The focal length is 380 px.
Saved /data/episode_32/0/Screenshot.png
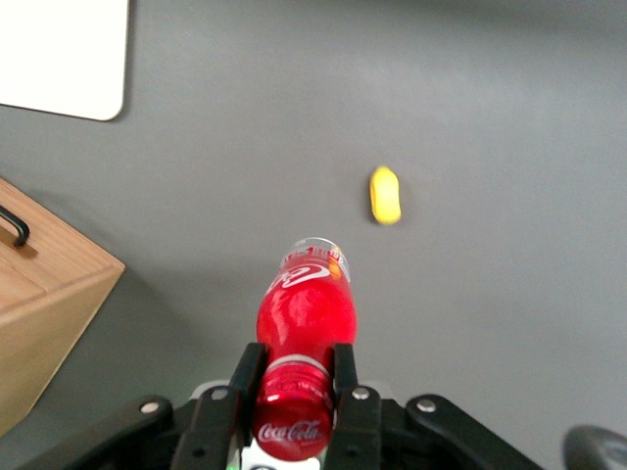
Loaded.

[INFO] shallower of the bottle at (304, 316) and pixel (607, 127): the bottle at (304, 316)
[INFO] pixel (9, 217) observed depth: 51.1 centimetres
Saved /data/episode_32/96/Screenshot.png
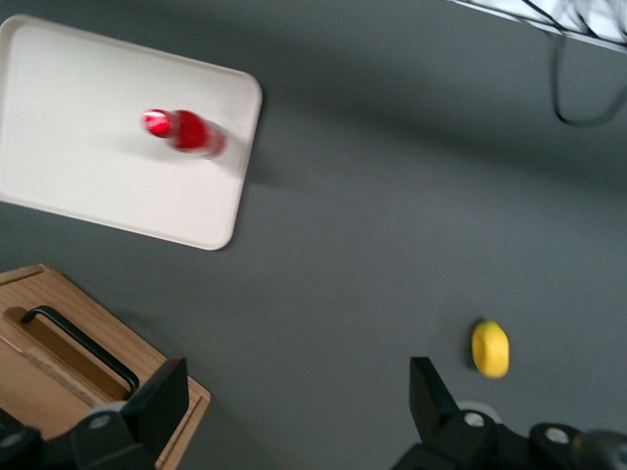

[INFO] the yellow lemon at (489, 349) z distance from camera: 57.0 centimetres
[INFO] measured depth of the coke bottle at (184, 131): 42.7 centimetres
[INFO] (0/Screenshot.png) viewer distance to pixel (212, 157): 61.6 centimetres
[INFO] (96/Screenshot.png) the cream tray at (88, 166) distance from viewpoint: 56.3 centimetres
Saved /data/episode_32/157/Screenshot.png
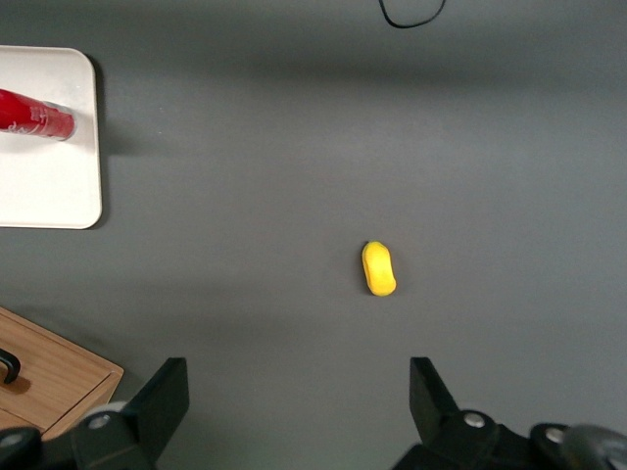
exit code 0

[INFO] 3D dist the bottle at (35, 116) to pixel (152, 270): 26.6 centimetres
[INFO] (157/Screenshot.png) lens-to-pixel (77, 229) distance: 59.7 centimetres
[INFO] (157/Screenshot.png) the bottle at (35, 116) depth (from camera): 49.4 centimetres
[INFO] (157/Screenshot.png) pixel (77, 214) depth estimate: 59.1 centimetres
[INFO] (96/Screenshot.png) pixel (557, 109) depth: 56.3 centimetres
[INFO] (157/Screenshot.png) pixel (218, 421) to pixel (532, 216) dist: 63.1 centimetres
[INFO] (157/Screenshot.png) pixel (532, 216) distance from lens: 61.1 centimetres
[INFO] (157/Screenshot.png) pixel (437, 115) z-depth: 58.4 centimetres
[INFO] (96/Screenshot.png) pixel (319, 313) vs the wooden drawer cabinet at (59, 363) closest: the wooden drawer cabinet at (59, 363)
